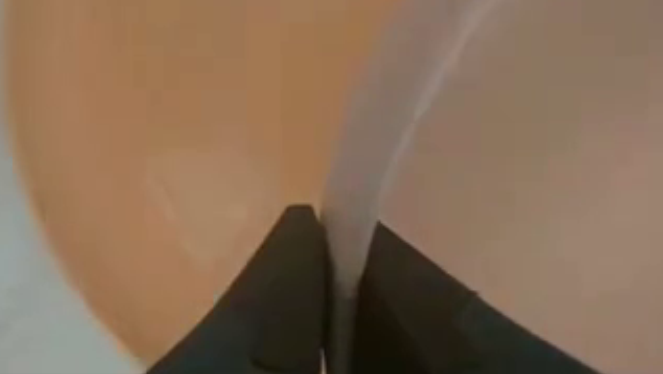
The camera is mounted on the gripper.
The real-world distance between the surface at <638, 187> and the surface at <638, 235> is approximately 1.0 cm.
The real-world distance between the surface at <335, 53> and the surface at <214, 24> is approximately 3.8 cm.
The real-world distance between the surface at <86, 88> and the surface at <235, 174> is approximately 5.1 cm.
From where the picture was taken, the surface at <638, 235> is about 13.7 cm away.
From the lens, the surface at <86, 88> is about 17.7 cm away.
